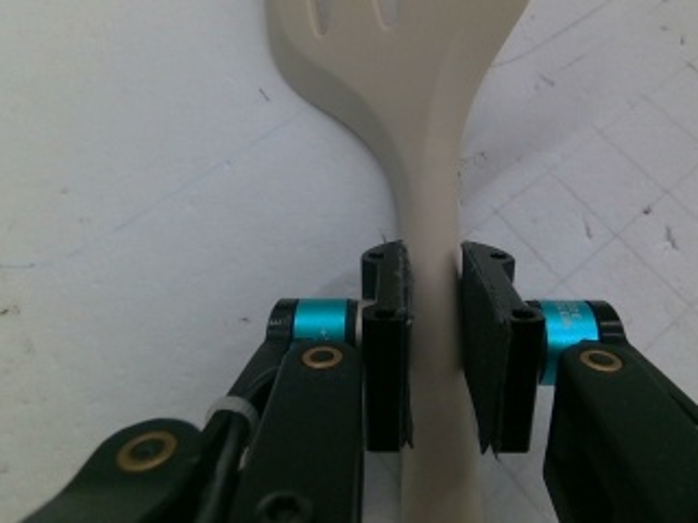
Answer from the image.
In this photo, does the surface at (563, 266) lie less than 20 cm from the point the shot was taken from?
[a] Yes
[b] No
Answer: a
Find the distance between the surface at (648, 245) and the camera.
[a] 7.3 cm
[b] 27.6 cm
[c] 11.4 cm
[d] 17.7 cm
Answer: c
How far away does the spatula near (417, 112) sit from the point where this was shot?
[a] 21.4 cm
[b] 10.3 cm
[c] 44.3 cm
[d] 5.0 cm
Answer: b
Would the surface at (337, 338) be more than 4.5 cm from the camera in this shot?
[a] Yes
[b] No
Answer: a
